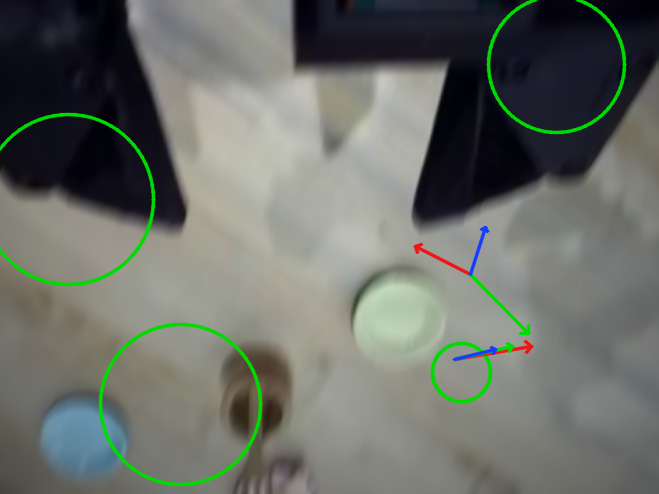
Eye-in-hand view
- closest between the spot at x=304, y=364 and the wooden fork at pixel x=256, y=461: the wooden fork at pixel x=256, y=461
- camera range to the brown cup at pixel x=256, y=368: 41.3 centimetres
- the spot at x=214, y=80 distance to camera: 39.2 centimetres
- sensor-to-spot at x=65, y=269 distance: 41.9 centimetres
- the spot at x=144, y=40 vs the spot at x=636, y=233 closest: the spot at x=144, y=40
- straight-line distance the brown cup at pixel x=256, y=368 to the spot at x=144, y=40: 27.4 centimetres
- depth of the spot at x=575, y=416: 48.1 centimetres
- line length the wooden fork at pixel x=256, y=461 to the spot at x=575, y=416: 30.7 centimetres
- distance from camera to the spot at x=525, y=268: 44.4 centimetres
